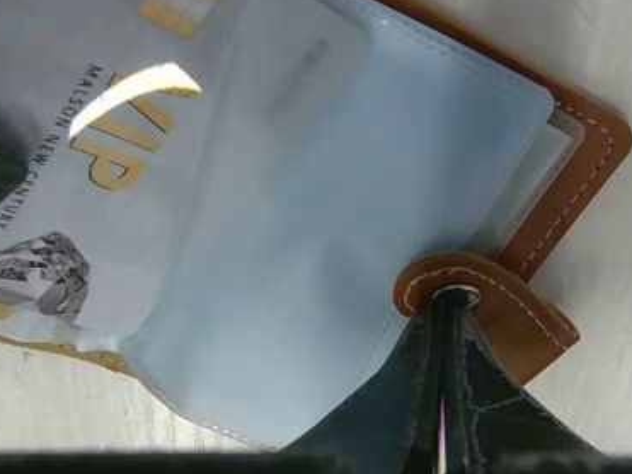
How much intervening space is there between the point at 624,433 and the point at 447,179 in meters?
0.087

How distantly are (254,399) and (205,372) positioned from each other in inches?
0.46

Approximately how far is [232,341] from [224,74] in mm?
55

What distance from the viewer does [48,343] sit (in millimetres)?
158

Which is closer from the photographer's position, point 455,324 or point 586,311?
point 455,324

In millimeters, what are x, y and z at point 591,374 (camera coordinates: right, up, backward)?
(62, -31, -158)

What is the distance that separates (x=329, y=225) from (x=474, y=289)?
30 mm

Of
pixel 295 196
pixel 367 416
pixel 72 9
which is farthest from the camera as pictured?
pixel 295 196

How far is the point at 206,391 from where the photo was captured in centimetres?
15.8

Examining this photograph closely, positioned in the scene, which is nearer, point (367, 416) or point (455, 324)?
point (367, 416)

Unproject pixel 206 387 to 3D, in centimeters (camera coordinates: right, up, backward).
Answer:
(-2.2, -3.1, -15.7)

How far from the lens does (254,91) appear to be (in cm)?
12.3

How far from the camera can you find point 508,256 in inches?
5.56

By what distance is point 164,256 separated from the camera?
5.65 inches

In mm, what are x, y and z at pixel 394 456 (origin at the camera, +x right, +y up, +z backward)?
(8, -23, -76)

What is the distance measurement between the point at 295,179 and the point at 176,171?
0.020 meters

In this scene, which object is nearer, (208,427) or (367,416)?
(367,416)

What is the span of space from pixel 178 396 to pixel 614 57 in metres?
0.109

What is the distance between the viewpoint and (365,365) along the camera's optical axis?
0.492ft

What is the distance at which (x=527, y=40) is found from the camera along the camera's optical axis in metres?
0.119

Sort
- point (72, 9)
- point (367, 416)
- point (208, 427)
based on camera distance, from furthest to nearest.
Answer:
point (208, 427), point (72, 9), point (367, 416)

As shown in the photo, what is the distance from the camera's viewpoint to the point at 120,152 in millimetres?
129

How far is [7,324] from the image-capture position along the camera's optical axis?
15.1 centimetres
